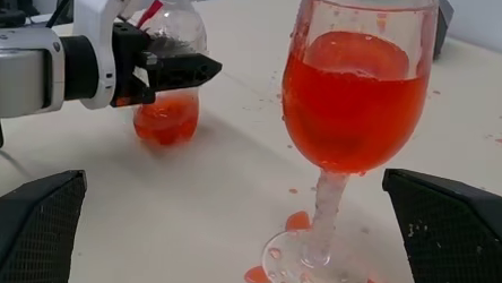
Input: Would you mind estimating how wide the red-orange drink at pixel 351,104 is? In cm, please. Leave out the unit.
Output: 6.3
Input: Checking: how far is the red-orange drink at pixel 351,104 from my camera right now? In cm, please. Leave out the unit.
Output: 19.3
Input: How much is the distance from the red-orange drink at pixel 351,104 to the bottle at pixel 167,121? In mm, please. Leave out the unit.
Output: 214
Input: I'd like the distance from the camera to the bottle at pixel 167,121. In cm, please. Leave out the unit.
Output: 38.8
